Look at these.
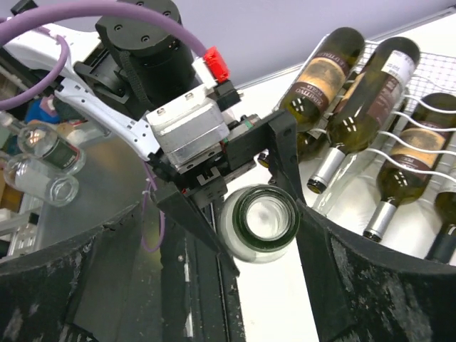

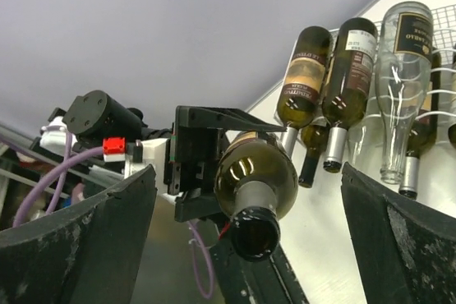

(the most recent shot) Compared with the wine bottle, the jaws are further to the left in the image.
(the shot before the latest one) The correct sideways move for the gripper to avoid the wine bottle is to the left.
